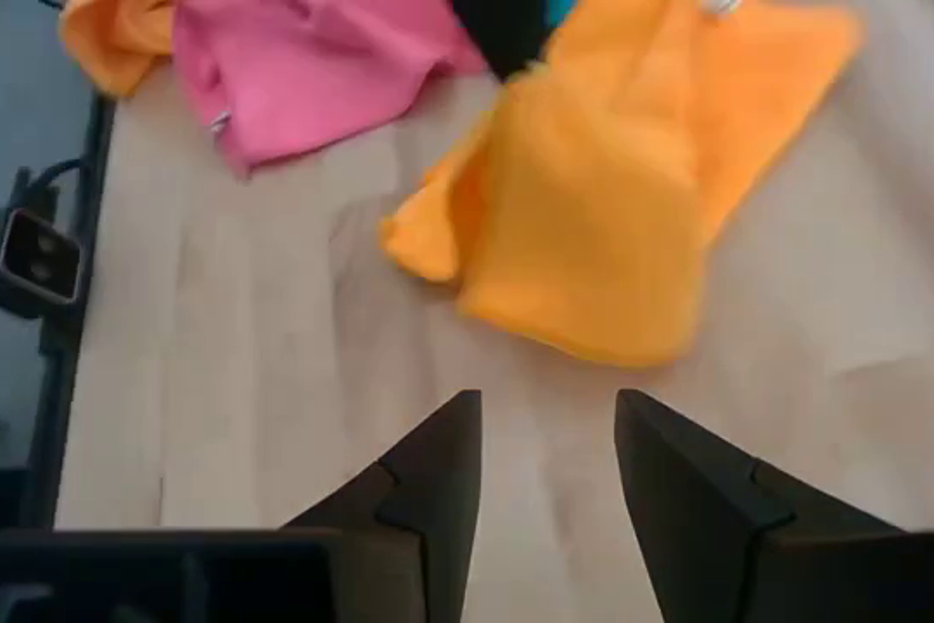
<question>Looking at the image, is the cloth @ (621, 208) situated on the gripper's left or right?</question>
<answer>From what I can see, right.</answer>
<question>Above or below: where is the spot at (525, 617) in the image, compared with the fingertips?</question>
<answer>In the image, the spot at (525, 617) is below the fingertips.</answer>
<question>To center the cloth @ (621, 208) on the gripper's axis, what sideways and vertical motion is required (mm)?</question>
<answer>You'd move 30 millimeters right and 21 millimeters up.</answer>
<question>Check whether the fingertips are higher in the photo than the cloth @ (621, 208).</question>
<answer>No.</answer>
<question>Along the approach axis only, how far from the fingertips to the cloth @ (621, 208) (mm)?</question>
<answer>Estimated 103 millimeters.</answer>
